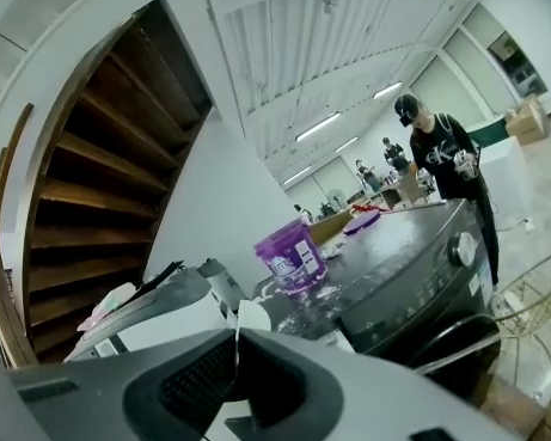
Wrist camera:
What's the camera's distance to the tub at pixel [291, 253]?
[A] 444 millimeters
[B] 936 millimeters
[A]
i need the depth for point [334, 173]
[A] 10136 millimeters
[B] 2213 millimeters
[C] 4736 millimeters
[C]
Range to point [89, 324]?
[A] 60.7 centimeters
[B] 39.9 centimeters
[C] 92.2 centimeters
[B]
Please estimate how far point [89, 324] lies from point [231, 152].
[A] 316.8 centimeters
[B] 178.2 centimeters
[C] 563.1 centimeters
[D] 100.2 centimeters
[B]
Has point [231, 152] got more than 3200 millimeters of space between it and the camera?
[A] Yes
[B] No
[B]
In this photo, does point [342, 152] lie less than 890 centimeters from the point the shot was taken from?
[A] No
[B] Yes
[B]
